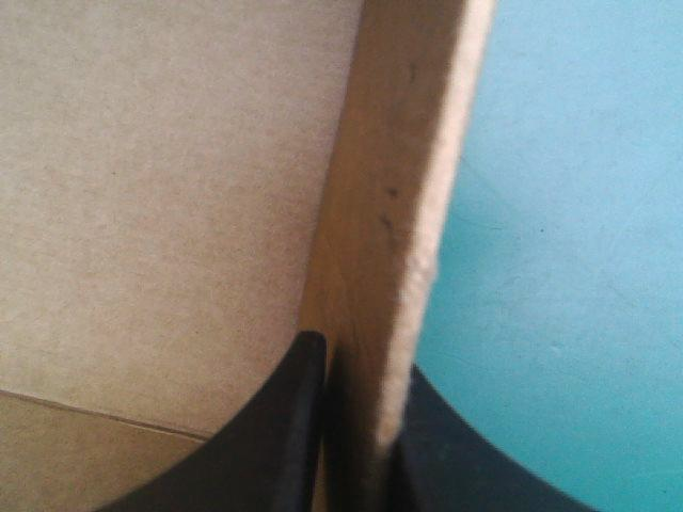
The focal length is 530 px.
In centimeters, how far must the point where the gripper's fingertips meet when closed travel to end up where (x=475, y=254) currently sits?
7.1

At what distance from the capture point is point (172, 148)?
17.5 centimetres

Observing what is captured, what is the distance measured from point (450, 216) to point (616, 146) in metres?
0.05

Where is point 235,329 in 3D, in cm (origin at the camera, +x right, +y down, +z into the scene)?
(-3.7, 3.5, 18.6)

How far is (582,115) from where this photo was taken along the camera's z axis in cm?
16.0

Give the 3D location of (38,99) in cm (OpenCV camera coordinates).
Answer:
(-9.9, -4.3, 17.5)

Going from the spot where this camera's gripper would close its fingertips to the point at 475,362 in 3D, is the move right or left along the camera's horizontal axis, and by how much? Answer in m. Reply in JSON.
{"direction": "right", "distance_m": 0.045}

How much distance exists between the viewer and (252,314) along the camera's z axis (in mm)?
184

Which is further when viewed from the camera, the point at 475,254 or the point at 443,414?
the point at 475,254

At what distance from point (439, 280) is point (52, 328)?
0.14 metres

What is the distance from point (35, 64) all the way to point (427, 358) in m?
0.16

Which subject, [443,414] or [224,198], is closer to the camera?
[443,414]

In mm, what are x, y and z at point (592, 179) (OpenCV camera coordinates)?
(78, -16, 164)

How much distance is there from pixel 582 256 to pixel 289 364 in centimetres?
11.3

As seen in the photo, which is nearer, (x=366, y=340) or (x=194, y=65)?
(x=366, y=340)

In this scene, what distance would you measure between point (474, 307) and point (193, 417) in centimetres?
10.9

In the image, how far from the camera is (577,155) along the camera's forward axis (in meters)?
0.16

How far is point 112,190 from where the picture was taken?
0.18m

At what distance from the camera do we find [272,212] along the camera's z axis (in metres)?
0.18

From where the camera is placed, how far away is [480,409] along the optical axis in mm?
185

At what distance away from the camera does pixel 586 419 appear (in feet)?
0.60

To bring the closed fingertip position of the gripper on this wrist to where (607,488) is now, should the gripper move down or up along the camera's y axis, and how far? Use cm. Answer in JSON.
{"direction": "down", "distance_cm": 5.8}

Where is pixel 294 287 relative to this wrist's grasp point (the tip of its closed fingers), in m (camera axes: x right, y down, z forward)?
(-0.017, -0.013, 0.058)

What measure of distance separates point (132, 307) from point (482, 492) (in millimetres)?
155

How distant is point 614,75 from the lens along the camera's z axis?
0.16 m
